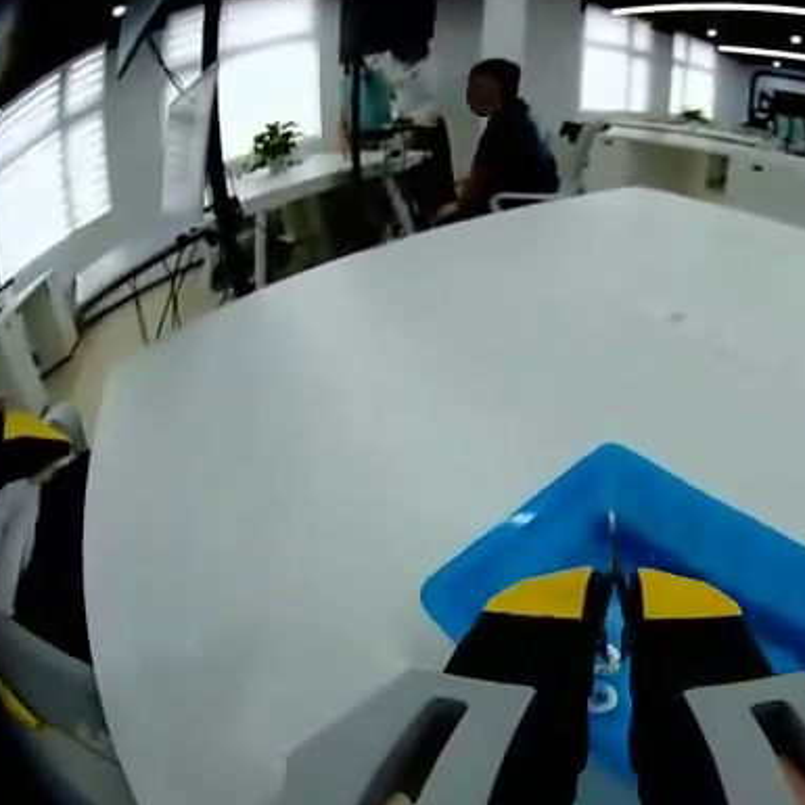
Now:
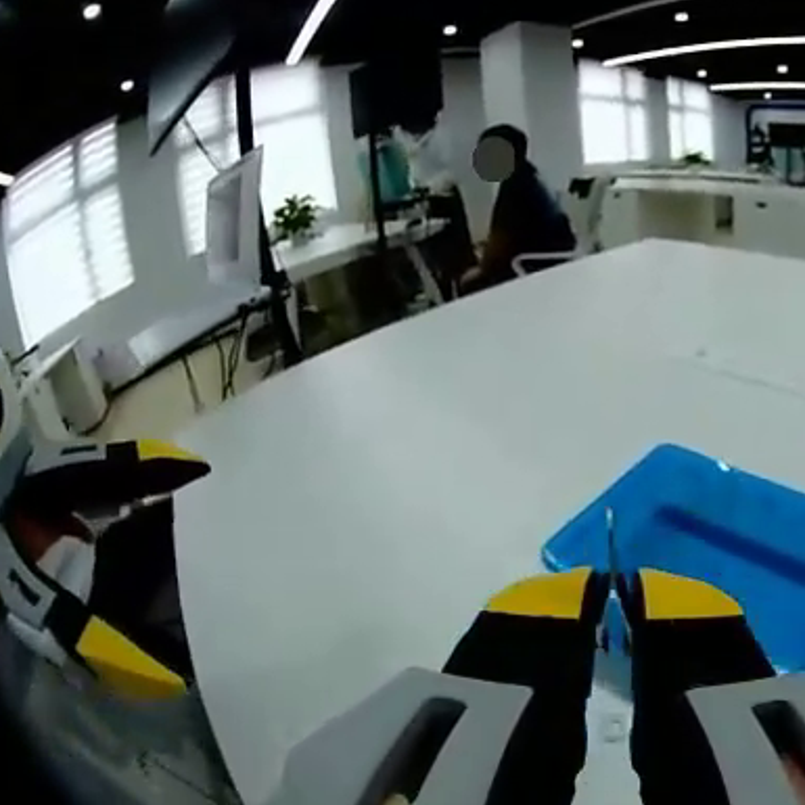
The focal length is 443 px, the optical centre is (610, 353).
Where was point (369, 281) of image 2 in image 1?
[342, 211]
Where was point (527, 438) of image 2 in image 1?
[459, 405]
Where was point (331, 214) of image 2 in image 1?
[313, 142]
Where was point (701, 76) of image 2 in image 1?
[711, 35]
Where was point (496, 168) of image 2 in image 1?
[483, 102]
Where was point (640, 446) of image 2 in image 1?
[591, 430]
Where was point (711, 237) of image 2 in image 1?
[701, 193]
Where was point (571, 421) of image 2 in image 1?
[513, 389]
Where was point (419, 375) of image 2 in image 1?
[355, 318]
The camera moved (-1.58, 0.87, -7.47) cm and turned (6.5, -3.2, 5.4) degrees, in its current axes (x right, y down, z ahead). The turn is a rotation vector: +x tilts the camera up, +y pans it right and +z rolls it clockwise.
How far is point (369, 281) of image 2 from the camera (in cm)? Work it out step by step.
Same point in image 1: (342, 211)
Lens distortion: too large to triangulate
Depth ≈ 228.5 cm
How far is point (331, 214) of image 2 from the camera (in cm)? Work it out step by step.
Same point in image 1: (313, 142)
Lens distortion: too large to triangulate
Depth ≈ 352.7 cm
